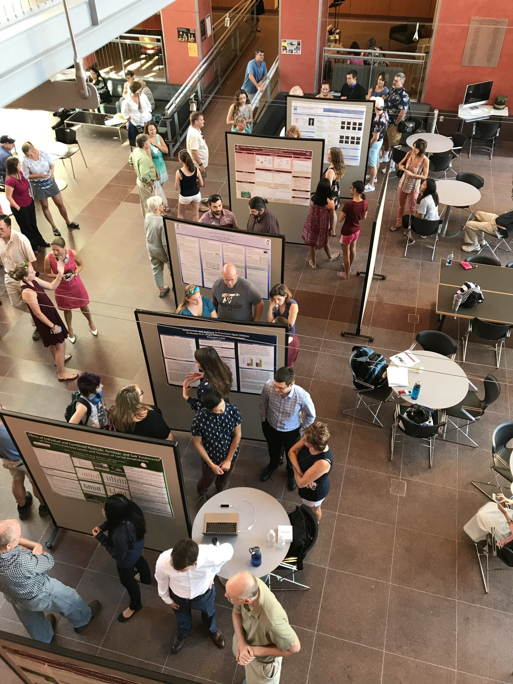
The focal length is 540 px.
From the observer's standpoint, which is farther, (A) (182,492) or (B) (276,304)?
(B) (276,304)

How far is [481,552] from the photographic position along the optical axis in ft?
15.2

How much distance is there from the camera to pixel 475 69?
10492mm

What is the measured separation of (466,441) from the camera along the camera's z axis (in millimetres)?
5512

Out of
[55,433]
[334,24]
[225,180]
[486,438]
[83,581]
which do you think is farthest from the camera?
[334,24]

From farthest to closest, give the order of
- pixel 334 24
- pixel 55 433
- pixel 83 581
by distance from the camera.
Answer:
pixel 334 24, pixel 83 581, pixel 55 433

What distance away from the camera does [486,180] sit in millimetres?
9500

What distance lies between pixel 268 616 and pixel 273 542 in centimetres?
90

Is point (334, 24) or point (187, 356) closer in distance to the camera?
point (187, 356)

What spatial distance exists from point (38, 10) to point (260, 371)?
312 cm

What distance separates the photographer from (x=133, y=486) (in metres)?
3.95

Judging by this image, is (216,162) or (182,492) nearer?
(182,492)

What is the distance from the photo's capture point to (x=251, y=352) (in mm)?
4723

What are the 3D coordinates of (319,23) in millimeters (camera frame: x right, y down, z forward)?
(1272, -6436, 10852)

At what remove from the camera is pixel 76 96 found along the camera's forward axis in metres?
3.29

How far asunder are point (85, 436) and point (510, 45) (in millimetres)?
10688

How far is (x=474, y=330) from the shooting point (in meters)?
6.14

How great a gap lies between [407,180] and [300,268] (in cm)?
201

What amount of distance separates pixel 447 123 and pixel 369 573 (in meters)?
9.51

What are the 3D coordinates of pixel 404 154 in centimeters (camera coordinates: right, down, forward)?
(245, -311, 889)

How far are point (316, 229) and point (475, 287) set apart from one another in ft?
7.17

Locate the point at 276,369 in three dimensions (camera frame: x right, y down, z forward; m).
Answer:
(0.18, 0.25, 4.85)

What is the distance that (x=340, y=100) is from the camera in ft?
26.0
